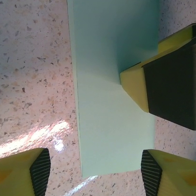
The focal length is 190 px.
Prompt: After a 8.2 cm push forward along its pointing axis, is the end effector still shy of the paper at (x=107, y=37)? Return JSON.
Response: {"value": true}

